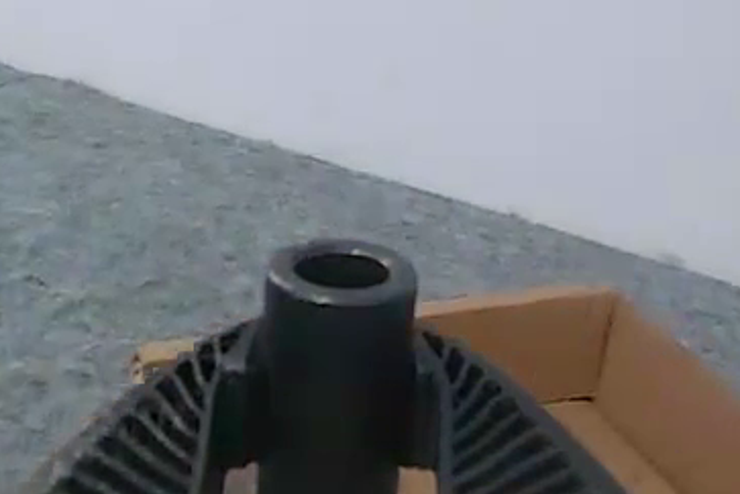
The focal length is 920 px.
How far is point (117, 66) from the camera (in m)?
0.434
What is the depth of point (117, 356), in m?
0.273
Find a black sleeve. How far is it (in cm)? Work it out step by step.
Pixel: (335, 433)
Endpoints: (246, 394), (415, 397)
Apparent span = √((415 − 246)² + (397 − 394)²) = 169 px
True span ≈ 2.1 cm
Distance = focal length × true span / apparent span = 920 × 2.1 / 169 = 11.4 cm
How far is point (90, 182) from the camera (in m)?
0.362
